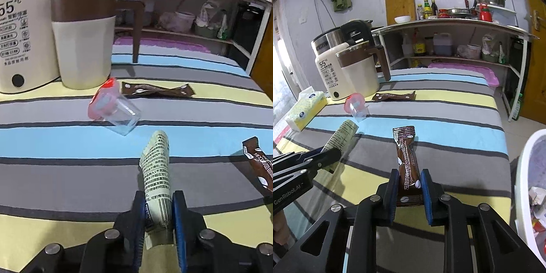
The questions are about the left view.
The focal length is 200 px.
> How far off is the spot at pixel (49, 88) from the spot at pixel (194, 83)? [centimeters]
21.5 cm.
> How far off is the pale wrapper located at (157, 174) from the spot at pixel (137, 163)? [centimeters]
5.4 cm.
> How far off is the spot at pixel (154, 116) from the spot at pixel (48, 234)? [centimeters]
15.9 cm.
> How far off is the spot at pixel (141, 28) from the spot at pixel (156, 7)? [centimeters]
107.1 cm.
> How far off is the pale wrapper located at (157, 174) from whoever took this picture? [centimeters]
11.6 cm.
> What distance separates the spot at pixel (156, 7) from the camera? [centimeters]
104.8 cm.
